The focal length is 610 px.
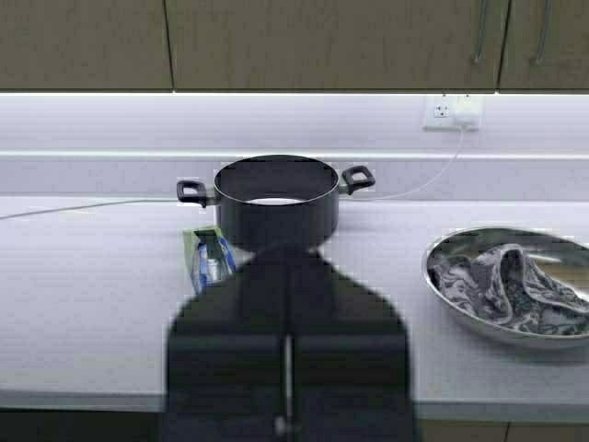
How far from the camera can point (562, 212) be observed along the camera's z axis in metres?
1.086

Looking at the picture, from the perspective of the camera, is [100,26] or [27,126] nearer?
[100,26]

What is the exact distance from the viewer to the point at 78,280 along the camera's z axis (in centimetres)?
92.5

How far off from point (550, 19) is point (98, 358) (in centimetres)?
70.0

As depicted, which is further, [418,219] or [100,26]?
[418,219]

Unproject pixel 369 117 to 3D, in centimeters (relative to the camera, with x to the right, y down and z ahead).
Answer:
(13.7, -22.8, 114.9)

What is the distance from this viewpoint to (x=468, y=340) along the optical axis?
30.57 inches

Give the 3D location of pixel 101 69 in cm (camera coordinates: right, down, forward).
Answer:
(-25.2, -22.0, 79.4)

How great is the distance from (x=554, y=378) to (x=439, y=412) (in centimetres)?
14.1

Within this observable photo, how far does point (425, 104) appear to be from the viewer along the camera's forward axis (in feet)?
3.722

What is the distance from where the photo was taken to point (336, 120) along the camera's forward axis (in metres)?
1.154

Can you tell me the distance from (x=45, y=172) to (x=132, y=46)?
0.524 meters

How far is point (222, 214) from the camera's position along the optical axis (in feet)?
3.320

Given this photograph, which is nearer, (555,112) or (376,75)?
(376,75)

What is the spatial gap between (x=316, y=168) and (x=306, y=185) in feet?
0.121

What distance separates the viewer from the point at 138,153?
117.0cm

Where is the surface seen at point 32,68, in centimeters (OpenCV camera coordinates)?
(-34.5, -22.3, 80.3)

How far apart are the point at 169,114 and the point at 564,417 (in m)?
0.833

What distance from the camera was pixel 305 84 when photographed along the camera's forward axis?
0.791 metres

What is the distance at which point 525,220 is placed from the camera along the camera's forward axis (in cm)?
106.2

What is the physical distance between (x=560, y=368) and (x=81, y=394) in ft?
1.849
